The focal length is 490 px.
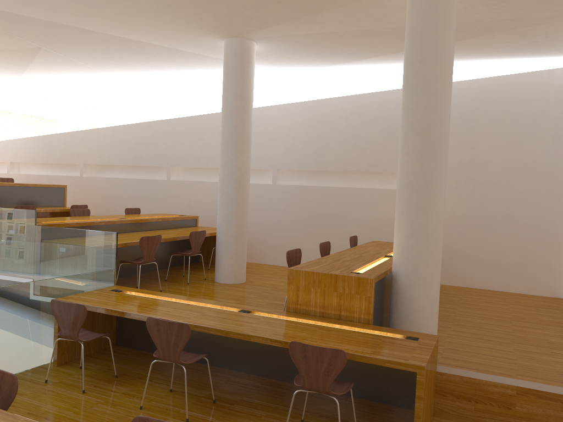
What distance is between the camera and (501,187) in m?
6.88

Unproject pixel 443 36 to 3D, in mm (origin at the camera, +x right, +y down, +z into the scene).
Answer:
(1381, -1484, 4144)

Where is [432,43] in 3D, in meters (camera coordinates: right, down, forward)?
(1.28, -1.42, 4.14)

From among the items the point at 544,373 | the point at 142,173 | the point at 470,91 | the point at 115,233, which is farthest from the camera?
the point at 142,173

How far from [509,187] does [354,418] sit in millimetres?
4590

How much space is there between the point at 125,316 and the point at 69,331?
45cm

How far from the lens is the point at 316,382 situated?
10.2 feet

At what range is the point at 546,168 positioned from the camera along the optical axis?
6.65 m

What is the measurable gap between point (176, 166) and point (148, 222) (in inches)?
87.9

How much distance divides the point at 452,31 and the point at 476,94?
310 centimetres

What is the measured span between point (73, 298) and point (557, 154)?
6.22 m

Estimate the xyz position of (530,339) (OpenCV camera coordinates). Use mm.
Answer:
(2325, 1202, 4546)

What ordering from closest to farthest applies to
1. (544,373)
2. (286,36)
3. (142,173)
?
(544,373), (286,36), (142,173)

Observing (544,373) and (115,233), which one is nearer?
(544,373)

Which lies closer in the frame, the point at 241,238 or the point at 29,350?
the point at 29,350

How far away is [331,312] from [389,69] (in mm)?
4786

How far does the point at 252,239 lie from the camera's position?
8.49 metres

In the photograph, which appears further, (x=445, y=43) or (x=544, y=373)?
(x=445, y=43)

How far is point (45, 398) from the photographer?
3.70 metres

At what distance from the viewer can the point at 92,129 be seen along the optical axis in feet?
32.6

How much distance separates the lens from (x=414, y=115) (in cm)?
421

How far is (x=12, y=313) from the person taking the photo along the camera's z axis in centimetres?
406

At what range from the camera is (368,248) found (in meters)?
6.14
